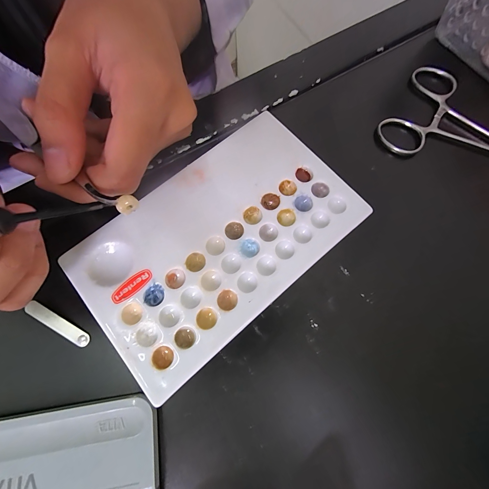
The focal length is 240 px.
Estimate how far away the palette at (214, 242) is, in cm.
13.9
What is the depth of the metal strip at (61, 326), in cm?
13.1
